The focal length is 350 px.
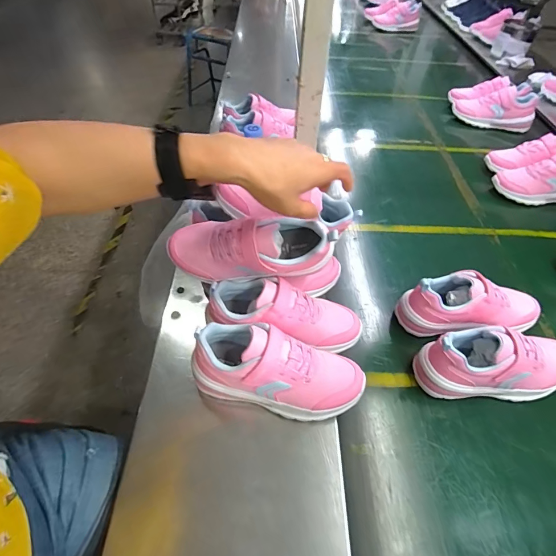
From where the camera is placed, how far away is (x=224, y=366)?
17.34 inches

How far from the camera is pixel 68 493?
0.42 m

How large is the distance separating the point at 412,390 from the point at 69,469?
485mm

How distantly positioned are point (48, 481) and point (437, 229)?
32.30 inches

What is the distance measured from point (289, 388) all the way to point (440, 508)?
24.5 centimetres

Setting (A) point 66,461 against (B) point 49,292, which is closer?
(A) point 66,461

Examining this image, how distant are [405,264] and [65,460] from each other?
657 mm

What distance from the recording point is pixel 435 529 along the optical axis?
43.0cm

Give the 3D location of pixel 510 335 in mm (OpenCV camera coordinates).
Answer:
(326, 80, 491)

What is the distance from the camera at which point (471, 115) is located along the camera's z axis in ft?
3.71

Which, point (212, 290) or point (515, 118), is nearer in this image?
point (212, 290)

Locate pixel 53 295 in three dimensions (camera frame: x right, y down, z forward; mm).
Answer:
(-1005, 80, 1569)

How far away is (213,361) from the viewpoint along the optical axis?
1.443 ft

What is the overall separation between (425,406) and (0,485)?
0.54 m

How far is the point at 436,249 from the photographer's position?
75.6cm

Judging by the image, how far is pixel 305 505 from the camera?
41.4 centimetres

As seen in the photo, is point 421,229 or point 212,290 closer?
point 212,290

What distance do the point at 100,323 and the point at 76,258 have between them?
45.9cm

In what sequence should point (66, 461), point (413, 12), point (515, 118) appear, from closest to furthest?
1. point (66, 461)
2. point (515, 118)
3. point (413, 12)

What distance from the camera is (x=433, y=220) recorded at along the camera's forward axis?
832 mm

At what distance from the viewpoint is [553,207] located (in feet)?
2.88

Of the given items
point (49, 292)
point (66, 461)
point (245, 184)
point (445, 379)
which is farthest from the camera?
point (49, 292)

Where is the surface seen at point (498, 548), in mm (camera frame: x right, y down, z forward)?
(264, 325, 420)
